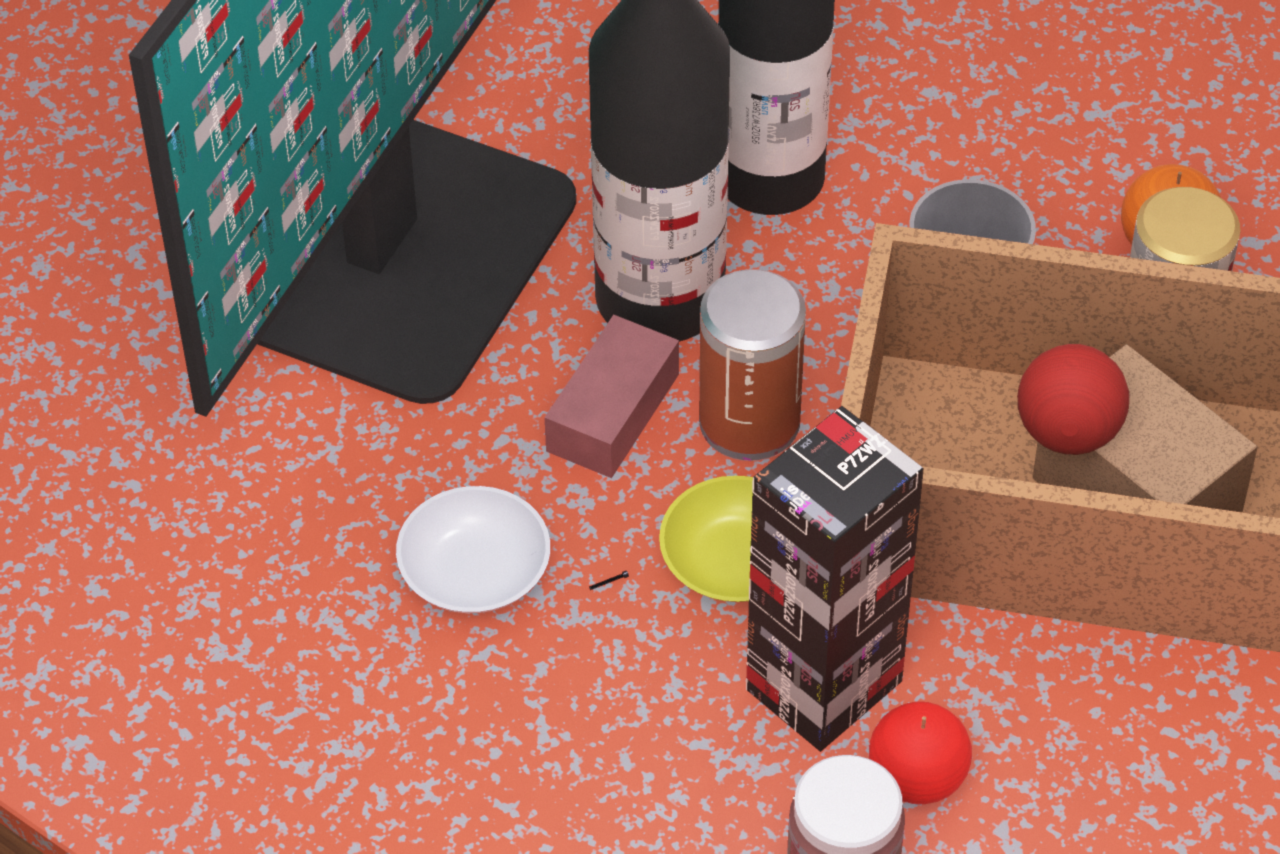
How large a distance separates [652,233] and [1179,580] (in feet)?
1.315

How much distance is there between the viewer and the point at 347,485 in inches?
83.97

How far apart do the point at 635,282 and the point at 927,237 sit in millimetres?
196

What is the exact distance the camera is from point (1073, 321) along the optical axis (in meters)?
2.128

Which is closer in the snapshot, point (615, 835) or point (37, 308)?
point (615, 835)

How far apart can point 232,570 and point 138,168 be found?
13.97 inches

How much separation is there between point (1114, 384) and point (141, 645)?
0.623 metres

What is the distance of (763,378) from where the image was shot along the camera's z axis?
2070 millimetres

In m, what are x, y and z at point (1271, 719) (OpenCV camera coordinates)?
(0.386, 0.179, 2.019)

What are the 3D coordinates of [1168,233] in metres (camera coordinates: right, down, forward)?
(0.336, -0.123, 2.098)

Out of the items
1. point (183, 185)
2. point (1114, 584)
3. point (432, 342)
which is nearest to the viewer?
point (183, 185)

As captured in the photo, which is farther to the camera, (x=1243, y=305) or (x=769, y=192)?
(x=769, y=192)

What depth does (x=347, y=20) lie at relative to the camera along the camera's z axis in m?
2.004

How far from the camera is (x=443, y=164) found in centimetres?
228.9

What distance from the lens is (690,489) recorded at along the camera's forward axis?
210.1cm

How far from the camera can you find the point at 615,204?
210.7 cm

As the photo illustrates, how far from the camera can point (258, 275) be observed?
6.599 ft
